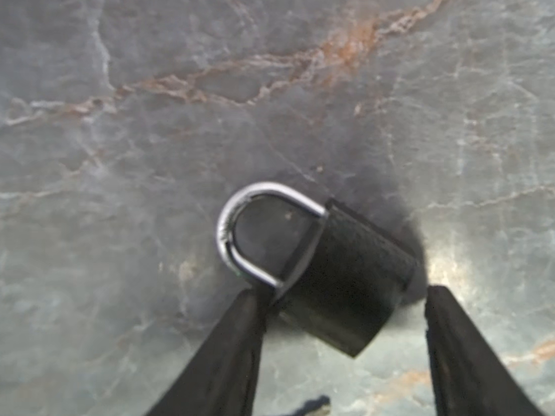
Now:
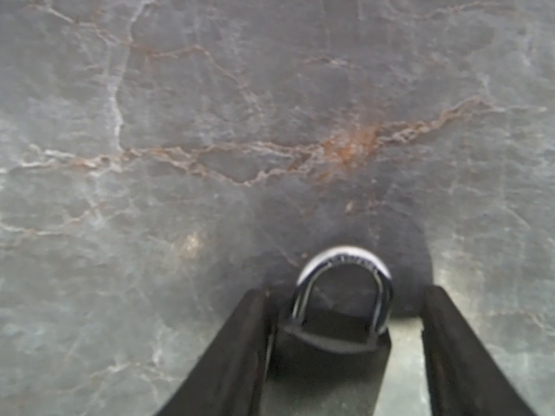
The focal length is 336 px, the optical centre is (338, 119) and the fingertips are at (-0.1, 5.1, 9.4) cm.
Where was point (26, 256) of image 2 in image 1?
[27, 222]
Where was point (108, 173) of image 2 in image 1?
[102, 116]
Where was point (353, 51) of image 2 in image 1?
out of view
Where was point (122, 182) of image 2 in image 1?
[119, 123]
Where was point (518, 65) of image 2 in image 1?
out of view
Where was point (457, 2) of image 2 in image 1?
out of view
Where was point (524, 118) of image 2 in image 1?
out of view
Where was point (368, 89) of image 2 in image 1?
out of view
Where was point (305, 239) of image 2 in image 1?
[319, 151]
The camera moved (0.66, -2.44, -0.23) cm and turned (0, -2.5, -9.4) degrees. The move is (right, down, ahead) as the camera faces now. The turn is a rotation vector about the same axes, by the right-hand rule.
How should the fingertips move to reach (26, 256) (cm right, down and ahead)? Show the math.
Match in image 1: (27, 222)
Lens distortion: small
Without the rotation = (27, 222) rotated by (0, 2.5, 9.4) degrees = (41, 169)
Parallax in y = 169 - 256 = -87 px
Pixels from centre = 169 - 119 = 50 px
Depth = (focal length × move down - pixels from centre × move ahead) / parallax = (336 × (-2.44) - 50 × (-0.23)) / (-87) = (-819.84 - (-11.5)) / (-87) = -808.34 / (-87) = 9.3 cm
Right of the camera ≈ -8.7 cm
Down from the camera ≈ 3.5 cm
Offset = (right, down, depth) - fingertips = (-8.7, 3.5, 9.3) - (-0.1, 5.1, 9.4) = (-8.6, -1.6, -0.1) cm
Would the fingertips close on that exact spot? no
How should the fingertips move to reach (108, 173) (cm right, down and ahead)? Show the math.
Match in image 1: (102, 116)
Lens distortion: small
Without the rotation = (102, 116) rotated by (0, 2.5, 9.4) degrees = (127, 80)
Parallax in y = 80 - 173 = -93 px
Pixels from centre = 80 - 119 = -39 px
Depth = (focal length × move down - pixels from centre × move ahead) / parallax = (336 × (-2.44) - (-39) × (-0.23)) / (-93) = (-819.84 - 8.97) / (-93) = -828.81 / (-93) = 8.9 cm
Right of the camera = (x - centre x) × depth / focal length = (108 - 338) × 8.9 / 336 = -6.1 cm
Down from the camera = (y - centre y) × depth / focal length = (173 - 119) × 8.9 / 336 = 1.4 cm
Offset = (right, down, depth) - fingertips = (-6.1, 1.4, 8.9) - (-0.1, 5.1, 9.4) = (-6.0, -3.7, -0.5) cm
Would the fingertips close on that exact spot? no
